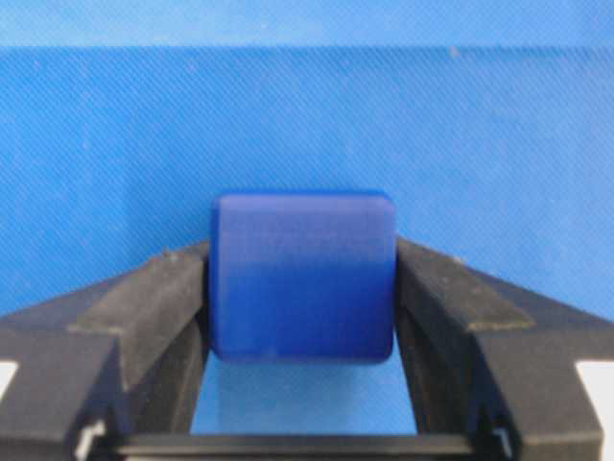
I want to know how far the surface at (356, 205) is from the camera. around 13.3cm
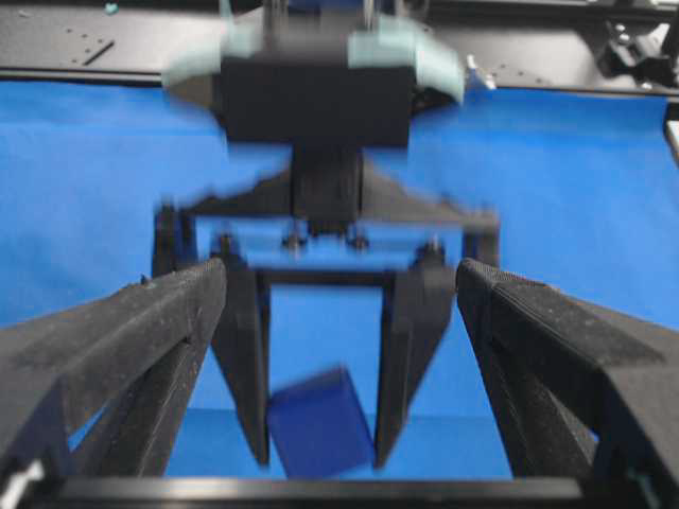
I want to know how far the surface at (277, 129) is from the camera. around 19.9cm
